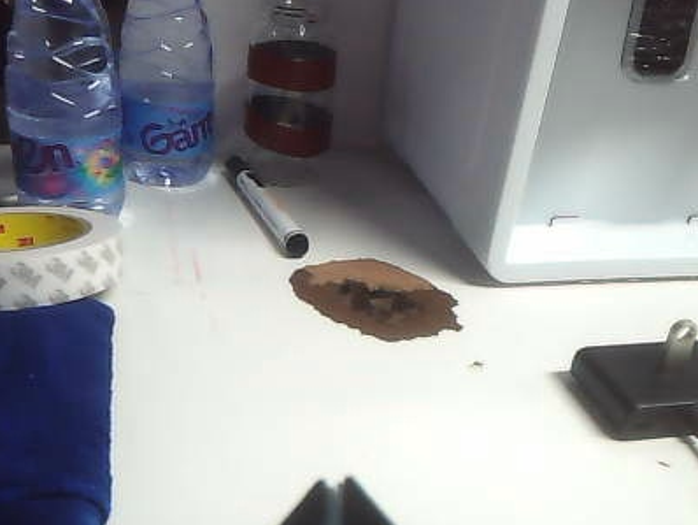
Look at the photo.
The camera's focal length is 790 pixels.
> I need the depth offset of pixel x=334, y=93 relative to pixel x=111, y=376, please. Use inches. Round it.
9
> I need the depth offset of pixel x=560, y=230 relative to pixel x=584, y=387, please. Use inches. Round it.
5
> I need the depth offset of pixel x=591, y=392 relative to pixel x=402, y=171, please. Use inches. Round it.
-10
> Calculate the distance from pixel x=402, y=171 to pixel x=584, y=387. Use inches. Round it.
11
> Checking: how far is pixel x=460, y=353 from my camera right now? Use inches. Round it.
16
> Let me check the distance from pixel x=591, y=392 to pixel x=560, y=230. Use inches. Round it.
6
